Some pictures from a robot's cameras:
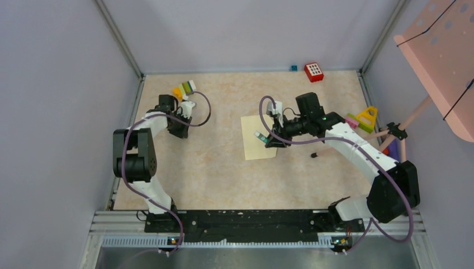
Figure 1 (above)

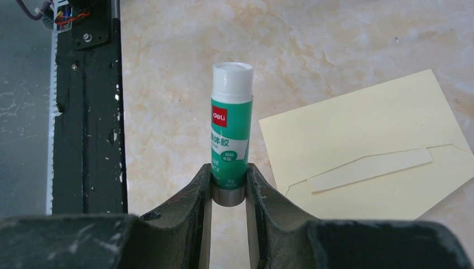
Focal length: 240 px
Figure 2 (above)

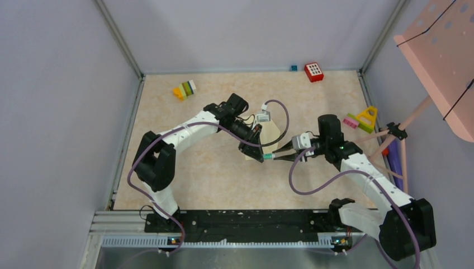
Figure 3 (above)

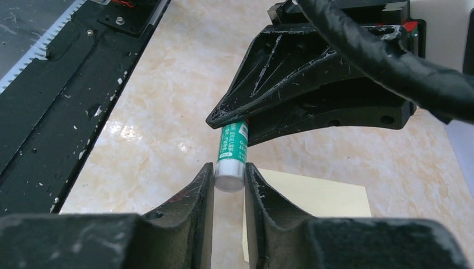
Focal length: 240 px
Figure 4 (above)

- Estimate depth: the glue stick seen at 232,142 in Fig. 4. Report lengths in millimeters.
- About 154 mm from the camera.
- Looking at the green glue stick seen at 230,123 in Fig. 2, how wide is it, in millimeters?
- 18 mm wide.
